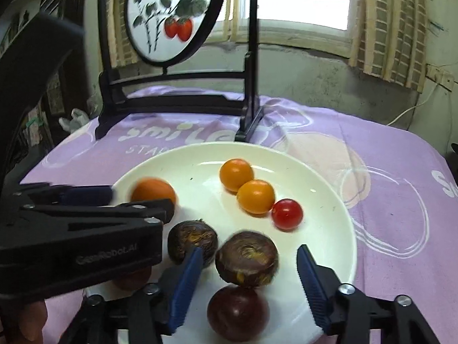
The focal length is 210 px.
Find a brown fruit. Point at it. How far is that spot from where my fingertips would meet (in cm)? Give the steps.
Where the fingertips would meet: at (251, 253), depth ~ 12.9 cm
Brown fruit: at (246, 258), depth ~ 12.4 cm
Forward = object depth - fingertip depth = 12.4 - 12.9 = -0.5 cm
Right of the fingertips ~ -0.3 cm
Down from the fingertips ~ 0.2 cm
Total distance = sqrt(forward**2 + right**2 + down**2) = sqrt((-0.5)**2 + (-0.3)**2 + 0.2**2) = 0.6 cm
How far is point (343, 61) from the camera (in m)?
0.682
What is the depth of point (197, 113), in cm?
35.7
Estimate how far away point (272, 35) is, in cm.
69.8
